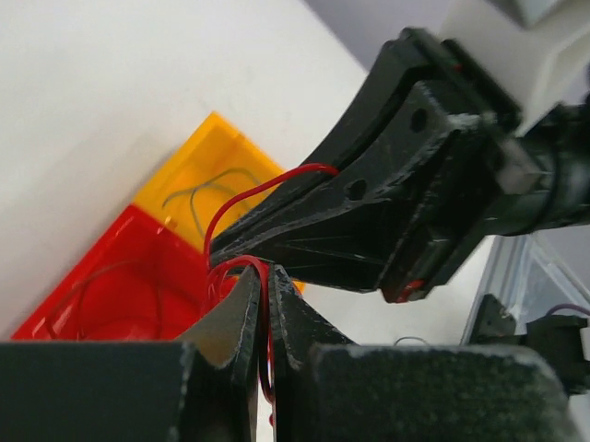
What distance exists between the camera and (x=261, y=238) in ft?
0.586

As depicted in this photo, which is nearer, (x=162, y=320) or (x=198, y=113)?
(x=162, y=320)

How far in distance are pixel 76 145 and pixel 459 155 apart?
354 millimetres

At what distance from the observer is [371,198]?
151 mm

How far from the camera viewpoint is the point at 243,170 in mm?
394

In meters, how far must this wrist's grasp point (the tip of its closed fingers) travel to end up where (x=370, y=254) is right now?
0.058

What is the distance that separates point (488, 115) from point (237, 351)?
0.114 metres

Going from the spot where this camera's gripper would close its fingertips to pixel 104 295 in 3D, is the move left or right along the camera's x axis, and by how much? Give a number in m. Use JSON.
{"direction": "left", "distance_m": 0.154}

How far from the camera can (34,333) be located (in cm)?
23.6

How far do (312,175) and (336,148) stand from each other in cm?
1.5

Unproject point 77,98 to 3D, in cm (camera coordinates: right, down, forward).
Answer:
(-21.7, -12.3, 38.6)

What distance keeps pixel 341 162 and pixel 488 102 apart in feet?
0.190

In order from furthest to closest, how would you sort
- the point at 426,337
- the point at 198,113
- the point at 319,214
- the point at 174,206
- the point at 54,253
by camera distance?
the point at 426,337, the point at 198,113, the point at 174,206, the point at 54,253, the point at 319,214

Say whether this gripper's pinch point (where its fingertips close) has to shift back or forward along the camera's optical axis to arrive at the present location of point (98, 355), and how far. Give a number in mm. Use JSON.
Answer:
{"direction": "back", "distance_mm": 116}

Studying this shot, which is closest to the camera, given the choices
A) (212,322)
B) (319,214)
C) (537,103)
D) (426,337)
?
(212,322)

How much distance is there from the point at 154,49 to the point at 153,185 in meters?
0.229

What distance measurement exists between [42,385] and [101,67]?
458 millimetres

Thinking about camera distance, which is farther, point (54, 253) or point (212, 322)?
point (54, 253)

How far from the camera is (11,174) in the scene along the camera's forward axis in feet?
1.086

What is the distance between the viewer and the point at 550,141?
17.0cm

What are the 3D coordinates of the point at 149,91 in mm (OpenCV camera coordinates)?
(-160, -142, 431)

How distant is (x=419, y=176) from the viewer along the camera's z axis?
148mm

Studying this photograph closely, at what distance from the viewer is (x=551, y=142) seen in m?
0.170

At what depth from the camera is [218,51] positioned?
50.4cm

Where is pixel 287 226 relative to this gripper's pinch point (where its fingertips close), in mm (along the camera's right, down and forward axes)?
(6, -17, 25)

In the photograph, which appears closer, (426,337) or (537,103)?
(537,103)

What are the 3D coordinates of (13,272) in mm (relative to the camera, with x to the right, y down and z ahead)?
(-228, 41, 308)
